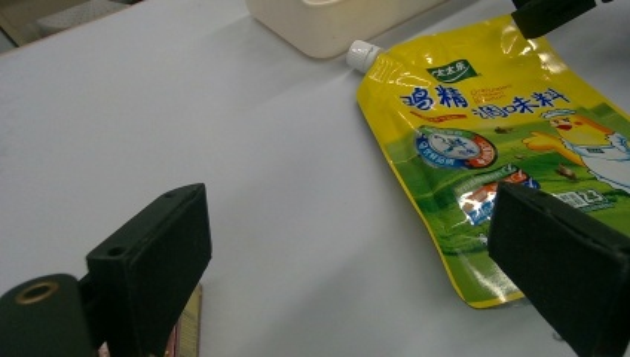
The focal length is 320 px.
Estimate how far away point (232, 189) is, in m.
0.191
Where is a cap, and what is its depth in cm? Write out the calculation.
Location: (361, 55)
Opposite edges: (356, 69), (369, 44)
Size in the image = √((369 − 356)² + (69 − 44)²) = 28 px
Physical size ≈ 1.9 cm
Depth = focal length × physical size / size in the image = 320 × 1.9 / 28 = 21.7 cm
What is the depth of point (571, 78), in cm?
21.5
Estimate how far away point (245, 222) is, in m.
0.176
